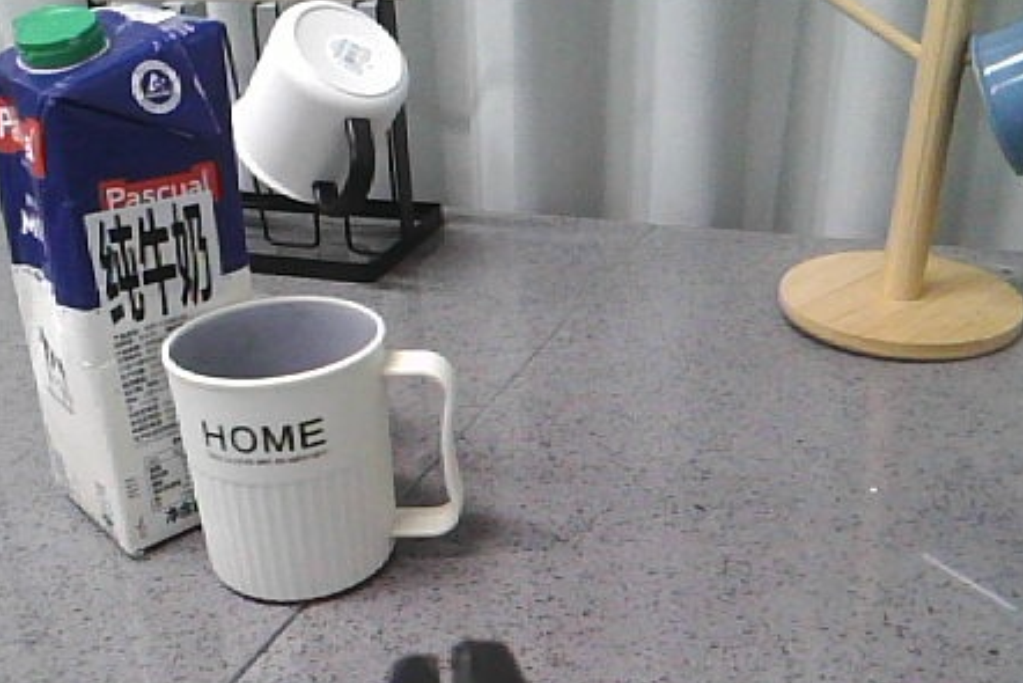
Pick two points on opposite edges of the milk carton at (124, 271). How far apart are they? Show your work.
Actual size ≈ 20.6 cm
Endpoints: (96, 10), (153, 541)
Apparent size = sqrt((153 - 96)^2 + (541 - 10)^2) = 534 px
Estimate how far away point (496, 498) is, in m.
0.499
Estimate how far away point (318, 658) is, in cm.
40.9
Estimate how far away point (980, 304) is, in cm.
62.5
